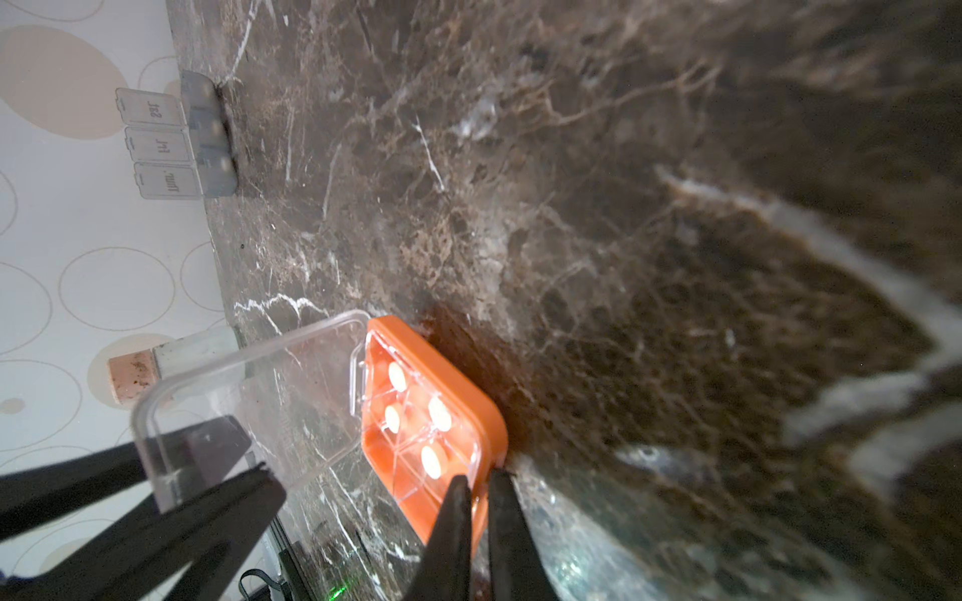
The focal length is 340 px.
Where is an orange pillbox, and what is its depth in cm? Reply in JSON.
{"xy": [432, 424], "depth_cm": 12.2}
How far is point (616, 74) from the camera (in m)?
0.067
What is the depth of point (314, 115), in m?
0.164
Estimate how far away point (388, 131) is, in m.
0.123
